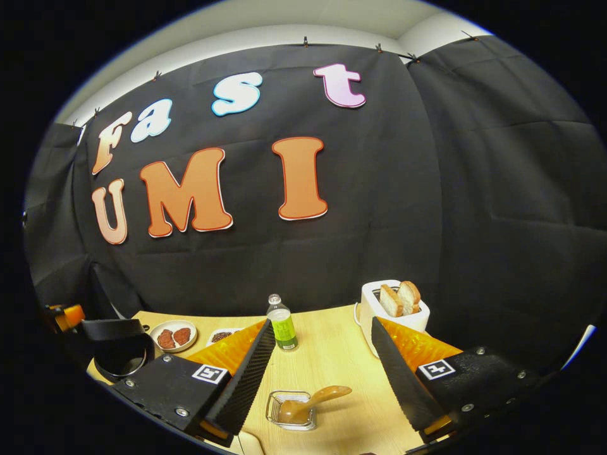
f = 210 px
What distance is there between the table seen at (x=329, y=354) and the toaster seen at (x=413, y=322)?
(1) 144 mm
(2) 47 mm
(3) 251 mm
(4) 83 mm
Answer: 3
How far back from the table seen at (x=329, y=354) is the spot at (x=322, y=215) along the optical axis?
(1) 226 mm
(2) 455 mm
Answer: 1
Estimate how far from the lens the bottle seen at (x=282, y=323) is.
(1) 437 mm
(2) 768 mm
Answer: 1
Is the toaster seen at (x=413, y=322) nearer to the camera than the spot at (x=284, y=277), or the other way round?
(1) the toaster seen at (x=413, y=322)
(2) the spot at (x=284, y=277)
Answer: 1
